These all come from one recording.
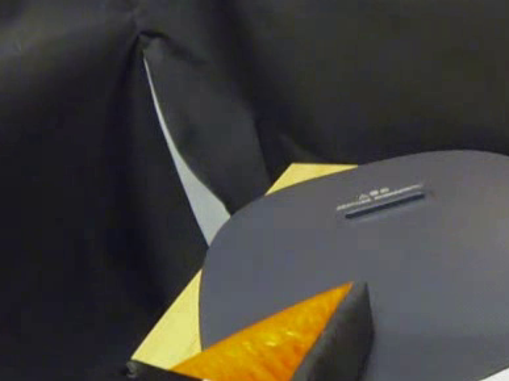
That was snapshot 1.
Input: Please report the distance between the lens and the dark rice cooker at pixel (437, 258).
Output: 17.6 centimeters from the camera.
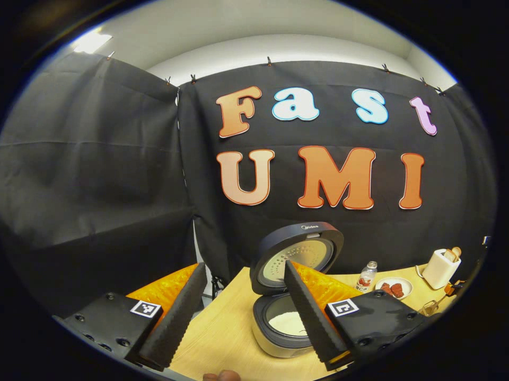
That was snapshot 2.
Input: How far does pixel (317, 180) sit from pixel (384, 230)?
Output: 45.0 centimeters
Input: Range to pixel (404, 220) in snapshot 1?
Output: Depth: 20.9 centimeters.
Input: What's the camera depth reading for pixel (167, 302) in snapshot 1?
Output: I'd estimate 99.7 centimeters.
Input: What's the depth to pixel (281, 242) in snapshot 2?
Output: The depth is 29.8 centimeters.
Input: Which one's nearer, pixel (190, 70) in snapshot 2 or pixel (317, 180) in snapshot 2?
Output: Pixel (317, 180) in snapshot 2 is closest.
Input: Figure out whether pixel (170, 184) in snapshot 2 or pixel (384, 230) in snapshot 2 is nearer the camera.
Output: Pixel (384, 230) in snapshot 2 is nearer the lens.
